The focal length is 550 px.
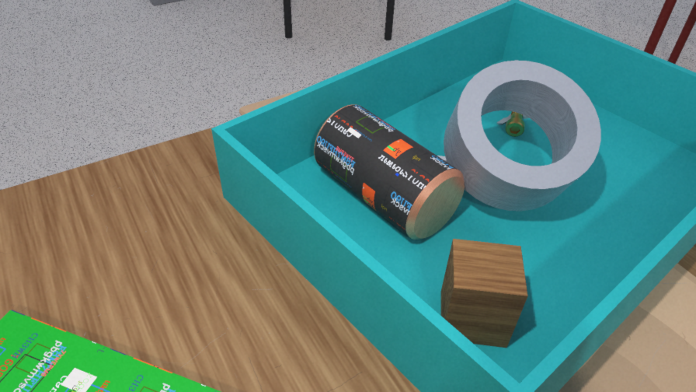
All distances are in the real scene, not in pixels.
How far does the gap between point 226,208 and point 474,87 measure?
0.760 feet

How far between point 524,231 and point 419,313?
7.36 inches

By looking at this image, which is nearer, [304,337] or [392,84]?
[304,337]

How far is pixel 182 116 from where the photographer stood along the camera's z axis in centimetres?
171.8

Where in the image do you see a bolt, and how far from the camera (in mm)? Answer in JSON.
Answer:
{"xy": [515, 124], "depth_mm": 553}

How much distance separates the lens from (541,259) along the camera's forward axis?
1.457ft

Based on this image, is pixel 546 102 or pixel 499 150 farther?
pixel 499 150

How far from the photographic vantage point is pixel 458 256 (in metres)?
0.36

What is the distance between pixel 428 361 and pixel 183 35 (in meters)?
2.02

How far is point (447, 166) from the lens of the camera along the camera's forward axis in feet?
1.40

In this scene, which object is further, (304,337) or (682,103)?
(682,103)

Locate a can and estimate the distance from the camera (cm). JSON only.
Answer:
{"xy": [389, 171], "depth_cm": 42.9}

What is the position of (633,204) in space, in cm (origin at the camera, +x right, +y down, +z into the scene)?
(25.5, 0.7, 49.4)

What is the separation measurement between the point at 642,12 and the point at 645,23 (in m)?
0.11

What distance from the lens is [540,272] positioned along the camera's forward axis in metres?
0.43

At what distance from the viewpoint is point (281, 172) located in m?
0.51

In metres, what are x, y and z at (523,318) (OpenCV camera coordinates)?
(0.128, 0.089, 0.402)

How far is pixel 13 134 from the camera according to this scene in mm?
1631

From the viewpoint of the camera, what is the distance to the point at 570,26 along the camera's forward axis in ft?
1.95

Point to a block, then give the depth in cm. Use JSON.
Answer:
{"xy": [484, 291], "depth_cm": 34.5}
